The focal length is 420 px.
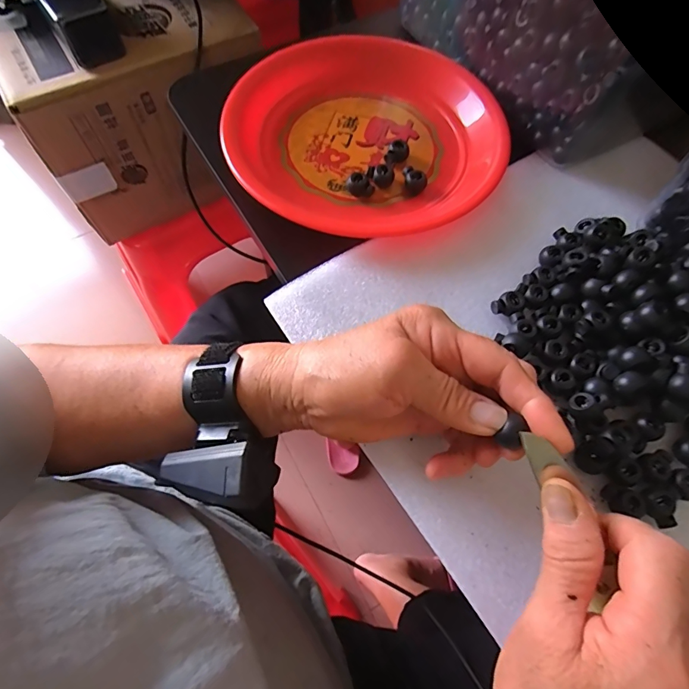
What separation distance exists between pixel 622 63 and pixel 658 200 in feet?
0.33

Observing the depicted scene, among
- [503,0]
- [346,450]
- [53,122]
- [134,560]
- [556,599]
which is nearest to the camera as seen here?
[556,599]

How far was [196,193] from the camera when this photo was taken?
0.62 meters

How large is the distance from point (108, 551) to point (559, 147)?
422 mm

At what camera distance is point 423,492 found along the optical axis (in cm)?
25.0

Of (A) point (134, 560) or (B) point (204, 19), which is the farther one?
(B) point (204, 19)

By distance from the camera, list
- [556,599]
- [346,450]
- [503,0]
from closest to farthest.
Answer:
[556,599], [503,0], [346,450]

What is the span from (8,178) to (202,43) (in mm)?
1506

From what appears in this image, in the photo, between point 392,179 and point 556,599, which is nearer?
point 556,599

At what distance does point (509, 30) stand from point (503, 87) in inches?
1.68

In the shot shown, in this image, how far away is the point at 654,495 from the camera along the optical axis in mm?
246

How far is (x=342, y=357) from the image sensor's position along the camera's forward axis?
0.22 m

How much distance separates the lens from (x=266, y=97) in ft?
1.23

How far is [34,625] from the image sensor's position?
0.17 m

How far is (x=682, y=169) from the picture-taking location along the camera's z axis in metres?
0.29

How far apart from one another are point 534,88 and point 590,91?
52mm

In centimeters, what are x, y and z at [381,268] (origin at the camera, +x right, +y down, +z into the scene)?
(2.7, -5.6, 31.1)

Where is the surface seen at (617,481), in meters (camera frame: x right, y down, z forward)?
(0.162, 0.081, 0.251)

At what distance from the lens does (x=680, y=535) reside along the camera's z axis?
25.2 centimetres

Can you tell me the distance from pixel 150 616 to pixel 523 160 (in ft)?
1.35

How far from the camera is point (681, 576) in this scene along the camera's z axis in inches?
6.50

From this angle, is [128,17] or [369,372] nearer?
[369,372]

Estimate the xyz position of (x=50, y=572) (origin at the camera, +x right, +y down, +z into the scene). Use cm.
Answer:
(-13.0, 10.1, 18.7)
